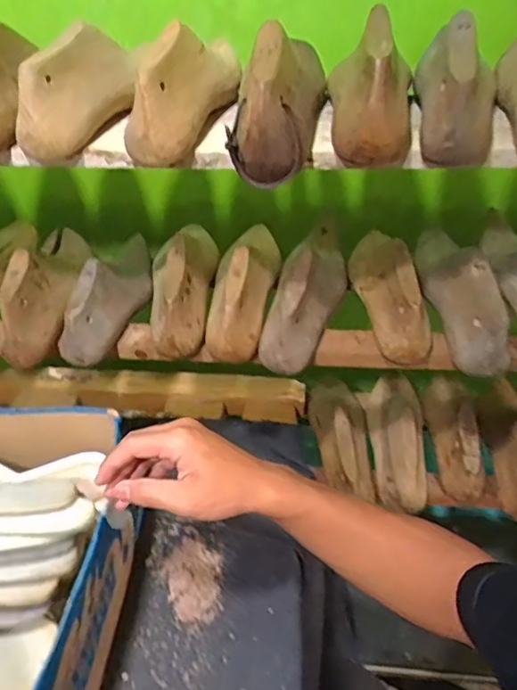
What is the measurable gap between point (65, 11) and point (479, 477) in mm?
818

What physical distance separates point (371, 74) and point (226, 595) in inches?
20.47

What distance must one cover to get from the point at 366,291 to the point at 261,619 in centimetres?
37.0

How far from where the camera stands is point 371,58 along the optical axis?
1.280ft

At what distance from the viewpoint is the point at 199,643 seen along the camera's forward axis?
55.4 centimetres

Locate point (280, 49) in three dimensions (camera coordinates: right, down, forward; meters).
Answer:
(0.017, -0.224, 0.408)

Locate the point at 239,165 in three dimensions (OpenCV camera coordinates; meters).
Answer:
(-0.015, -0.137, 0.411)

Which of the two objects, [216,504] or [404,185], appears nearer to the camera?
[216,504]

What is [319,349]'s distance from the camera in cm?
57.8

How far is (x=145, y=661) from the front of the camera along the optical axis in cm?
54.2

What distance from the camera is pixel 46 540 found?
47.5 centimetres

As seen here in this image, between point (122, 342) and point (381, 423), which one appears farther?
point (381, 423)

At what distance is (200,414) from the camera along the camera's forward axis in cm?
79.9

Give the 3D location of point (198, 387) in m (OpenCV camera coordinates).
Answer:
(-0.092, 0.064, 0.820)

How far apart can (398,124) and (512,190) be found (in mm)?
375

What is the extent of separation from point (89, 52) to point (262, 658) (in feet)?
1.925

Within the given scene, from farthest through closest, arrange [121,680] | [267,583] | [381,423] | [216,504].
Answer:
[381,423] → [267,583] → [121,680] → [216,504]

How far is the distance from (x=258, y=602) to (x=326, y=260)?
0.392 meters

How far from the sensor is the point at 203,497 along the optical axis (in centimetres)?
41.2

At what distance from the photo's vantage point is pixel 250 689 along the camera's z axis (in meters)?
0.519

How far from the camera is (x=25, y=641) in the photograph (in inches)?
17.84

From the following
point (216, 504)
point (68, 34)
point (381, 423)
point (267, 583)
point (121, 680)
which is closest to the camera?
point (216, 504)

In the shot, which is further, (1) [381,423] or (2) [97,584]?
(1) [381,423]
